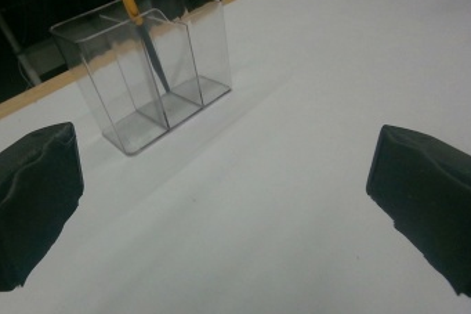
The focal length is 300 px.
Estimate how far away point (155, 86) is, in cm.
23.7
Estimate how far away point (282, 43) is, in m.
0.365
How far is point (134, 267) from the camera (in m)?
0.174
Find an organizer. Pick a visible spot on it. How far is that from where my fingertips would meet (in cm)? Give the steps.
Where the fingertips would meet: pixel (216, 135), depth: about 10.8 cm
Organizer: pixel (142, 96), depth: about 23.3 cm
Forward = object depth - fingertip depth = 23.3 - 10.8 = 12.5 cm
Right of the fingertips: about -5.1 cm
Down from the fingertips: about -3.6 cm
Distance = sqrt(forward^2 + right^2 + down^2) = sqrt(12.5^2 + (-5.1)^2 + (-3.6)^2) = 14.0 cm
